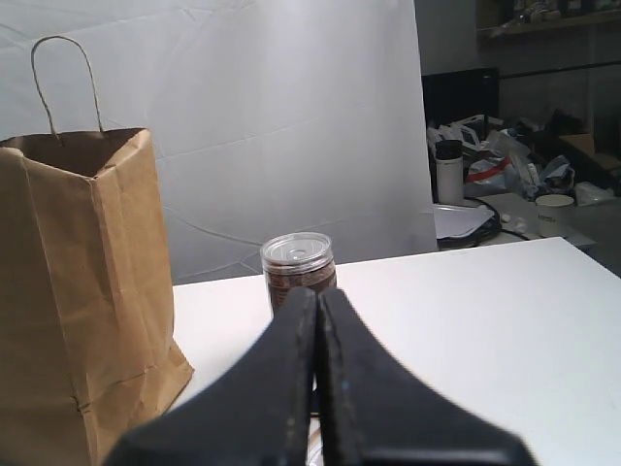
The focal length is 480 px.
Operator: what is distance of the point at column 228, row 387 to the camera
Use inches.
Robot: 2.8 inches
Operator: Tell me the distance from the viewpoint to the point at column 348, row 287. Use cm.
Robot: 66.6 centimeters
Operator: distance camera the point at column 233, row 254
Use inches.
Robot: 40.7 inches
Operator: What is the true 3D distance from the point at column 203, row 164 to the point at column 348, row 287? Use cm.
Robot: 46.6 centimeters
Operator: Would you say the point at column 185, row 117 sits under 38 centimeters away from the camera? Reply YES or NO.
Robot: NO
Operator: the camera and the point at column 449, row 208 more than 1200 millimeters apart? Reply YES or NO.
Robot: YES
